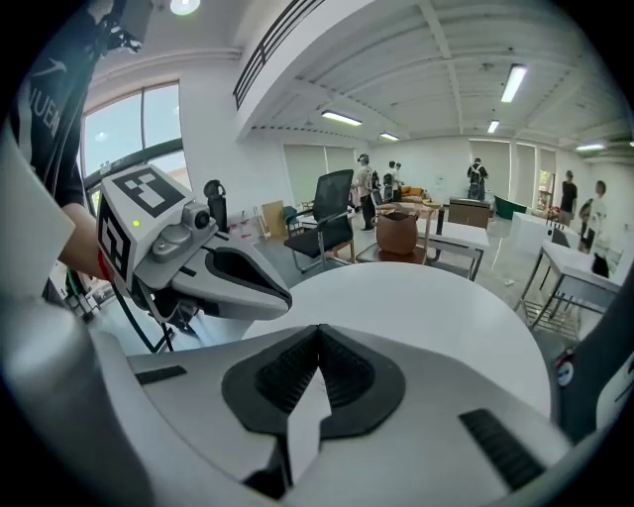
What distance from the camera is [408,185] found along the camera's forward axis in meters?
4.891

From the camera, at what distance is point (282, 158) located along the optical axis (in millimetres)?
3638

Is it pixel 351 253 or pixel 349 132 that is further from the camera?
pixel 349 132

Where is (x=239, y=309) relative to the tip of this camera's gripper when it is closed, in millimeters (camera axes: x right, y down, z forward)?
(-61, -3, 6)

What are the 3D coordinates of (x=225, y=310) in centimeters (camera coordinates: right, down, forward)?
(-7.9, 5.0, 10.9)

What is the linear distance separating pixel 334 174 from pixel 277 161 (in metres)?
3.076

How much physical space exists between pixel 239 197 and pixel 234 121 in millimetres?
1884

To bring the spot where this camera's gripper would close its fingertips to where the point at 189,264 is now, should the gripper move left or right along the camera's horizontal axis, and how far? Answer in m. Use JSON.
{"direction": "left", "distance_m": 0.103}

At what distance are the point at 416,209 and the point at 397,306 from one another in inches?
31.64

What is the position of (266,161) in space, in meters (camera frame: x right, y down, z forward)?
(-1.351, -2.294, 3.402)

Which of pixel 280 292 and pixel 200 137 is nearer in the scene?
pixel 280 292

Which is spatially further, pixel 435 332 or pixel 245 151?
pixel 245 151

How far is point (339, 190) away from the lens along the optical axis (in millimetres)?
1258

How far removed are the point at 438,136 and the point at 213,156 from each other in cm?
650.8

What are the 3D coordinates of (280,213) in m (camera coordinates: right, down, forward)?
(-1.053, -1.022, 3.939)

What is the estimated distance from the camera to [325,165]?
4.575 meters

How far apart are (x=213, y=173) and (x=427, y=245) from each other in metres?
4.012

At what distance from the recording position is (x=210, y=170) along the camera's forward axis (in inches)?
105.66

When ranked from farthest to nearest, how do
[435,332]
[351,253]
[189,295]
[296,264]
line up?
1. [351,253]
2. [296,264]
3. [435,332]
4. [189,295]

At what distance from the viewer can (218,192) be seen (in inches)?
48.69

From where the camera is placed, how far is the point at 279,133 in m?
3.350

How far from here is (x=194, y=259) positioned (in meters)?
0.110

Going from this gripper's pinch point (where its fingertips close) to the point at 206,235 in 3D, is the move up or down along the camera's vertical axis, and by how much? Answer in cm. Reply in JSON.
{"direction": "up", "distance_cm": 6.9}

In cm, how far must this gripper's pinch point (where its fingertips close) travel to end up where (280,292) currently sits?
4.8

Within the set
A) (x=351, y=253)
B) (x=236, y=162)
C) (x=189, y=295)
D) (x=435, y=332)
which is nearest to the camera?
(x=189, y=295)

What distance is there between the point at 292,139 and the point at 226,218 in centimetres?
353.7

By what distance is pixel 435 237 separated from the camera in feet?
2.942
